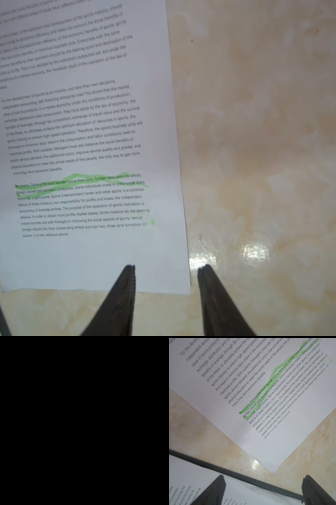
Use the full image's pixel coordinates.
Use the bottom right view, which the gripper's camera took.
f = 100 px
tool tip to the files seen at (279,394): 104 mm.
